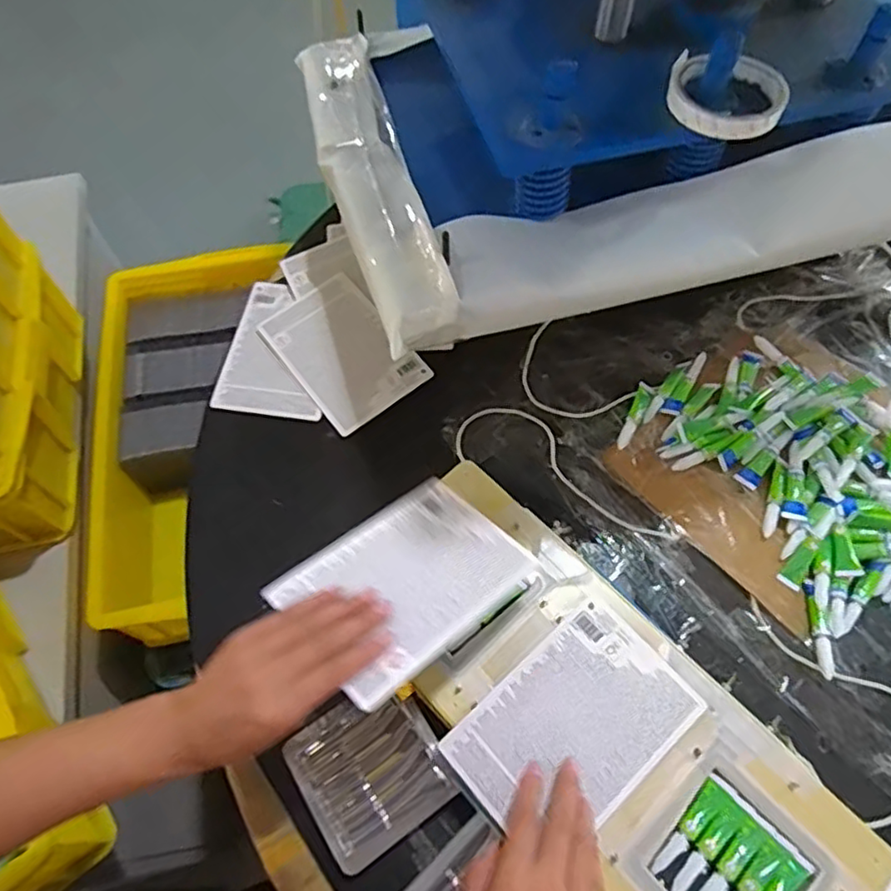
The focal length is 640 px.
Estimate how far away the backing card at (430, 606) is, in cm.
46.3
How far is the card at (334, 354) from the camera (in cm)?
67.1
